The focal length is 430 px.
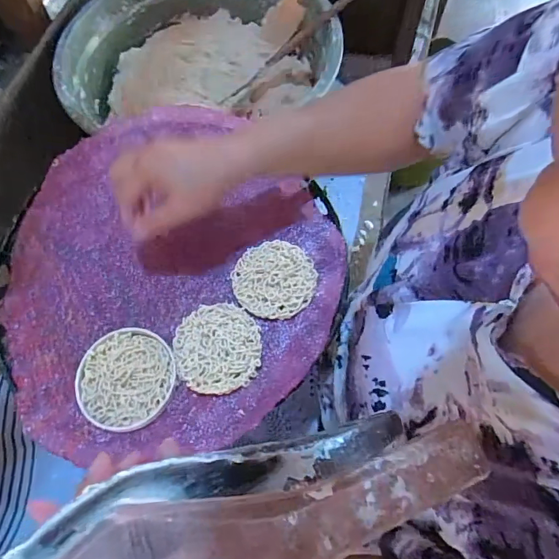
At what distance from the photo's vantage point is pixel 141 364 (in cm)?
38.0

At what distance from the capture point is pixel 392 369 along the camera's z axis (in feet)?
1.045

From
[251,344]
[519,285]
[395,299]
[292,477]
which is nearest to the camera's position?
[292,477]

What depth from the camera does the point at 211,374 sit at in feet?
1.236

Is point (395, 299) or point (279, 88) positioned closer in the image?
point (395, 299)

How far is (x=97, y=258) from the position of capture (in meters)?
0.435

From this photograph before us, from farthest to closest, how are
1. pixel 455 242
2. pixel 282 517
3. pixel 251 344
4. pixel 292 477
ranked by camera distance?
pixel 251 344, pixel 455 242, pixel 292 477, pixel 282 517

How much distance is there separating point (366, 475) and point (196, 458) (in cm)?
7.8

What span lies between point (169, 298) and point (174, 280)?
0.065 ft

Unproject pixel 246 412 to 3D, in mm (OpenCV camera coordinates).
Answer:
(-29, 112, 367)

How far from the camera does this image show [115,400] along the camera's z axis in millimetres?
368

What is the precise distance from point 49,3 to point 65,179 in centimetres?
60.1

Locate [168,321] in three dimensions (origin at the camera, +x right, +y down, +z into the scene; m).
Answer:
(-0.107, 0.041, 0.410)

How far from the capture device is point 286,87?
27.42 inches

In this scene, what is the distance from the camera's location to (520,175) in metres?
0.259

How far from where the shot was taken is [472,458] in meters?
0.180

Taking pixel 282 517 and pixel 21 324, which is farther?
pixel 21 324

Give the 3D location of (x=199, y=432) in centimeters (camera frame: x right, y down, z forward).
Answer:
(-6.7, 12.7, 36.0)

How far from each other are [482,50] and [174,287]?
32.2cm

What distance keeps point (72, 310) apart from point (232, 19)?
2.028 ft

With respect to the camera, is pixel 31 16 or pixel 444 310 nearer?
pixel 444 310

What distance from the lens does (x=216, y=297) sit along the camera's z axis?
1.375 ft

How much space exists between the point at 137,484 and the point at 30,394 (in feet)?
0.822
